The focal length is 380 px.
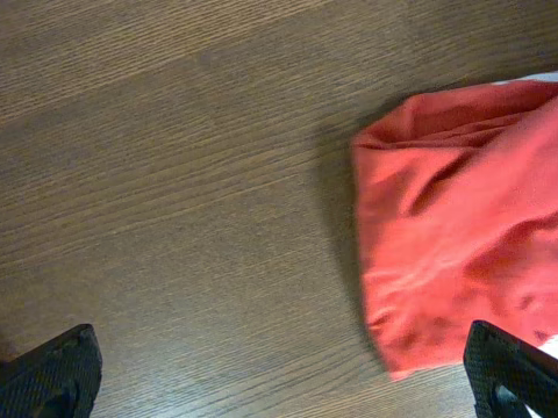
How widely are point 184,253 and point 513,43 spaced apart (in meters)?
0.280

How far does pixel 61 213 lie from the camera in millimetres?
278

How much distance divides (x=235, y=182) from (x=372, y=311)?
138 millimetres

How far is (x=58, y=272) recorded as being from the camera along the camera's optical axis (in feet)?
0.930

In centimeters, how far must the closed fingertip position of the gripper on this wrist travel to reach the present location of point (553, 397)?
5.6

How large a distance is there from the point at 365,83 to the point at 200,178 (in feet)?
0.445

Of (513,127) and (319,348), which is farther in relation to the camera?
(319,348)

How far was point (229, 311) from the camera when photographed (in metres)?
0.287

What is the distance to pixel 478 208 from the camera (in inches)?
10.00

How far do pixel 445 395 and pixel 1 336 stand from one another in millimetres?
350

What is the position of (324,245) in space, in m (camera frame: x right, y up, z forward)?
(0.034, -0.027, 0.281)

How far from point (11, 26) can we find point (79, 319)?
0.215 m

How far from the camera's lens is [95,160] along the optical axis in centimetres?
27.3

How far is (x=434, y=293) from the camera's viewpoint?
27.5 cm

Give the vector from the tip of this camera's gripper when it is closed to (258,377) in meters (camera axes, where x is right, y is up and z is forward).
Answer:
(-0.017, -0.098, 0.199)

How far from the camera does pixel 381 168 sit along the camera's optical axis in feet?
0.828

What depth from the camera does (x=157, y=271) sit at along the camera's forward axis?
0.283 meters

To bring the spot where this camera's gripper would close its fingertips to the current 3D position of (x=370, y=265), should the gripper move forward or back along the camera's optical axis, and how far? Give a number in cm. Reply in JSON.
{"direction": "forward", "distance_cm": 16.8}

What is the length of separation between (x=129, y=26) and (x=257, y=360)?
0.261 m

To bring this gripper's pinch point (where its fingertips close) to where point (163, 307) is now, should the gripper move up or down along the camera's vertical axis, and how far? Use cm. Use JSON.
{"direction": "down", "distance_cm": 4.0}

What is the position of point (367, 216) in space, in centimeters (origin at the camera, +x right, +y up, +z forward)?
(6.1, -0.5, 26.0)

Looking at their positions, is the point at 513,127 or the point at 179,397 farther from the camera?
the point at 179,397

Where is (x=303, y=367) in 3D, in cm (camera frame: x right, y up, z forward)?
(2.0, -12.4, 29.3)

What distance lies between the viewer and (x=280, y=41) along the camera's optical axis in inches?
10.32

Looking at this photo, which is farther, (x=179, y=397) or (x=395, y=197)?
(x=179, y=397)
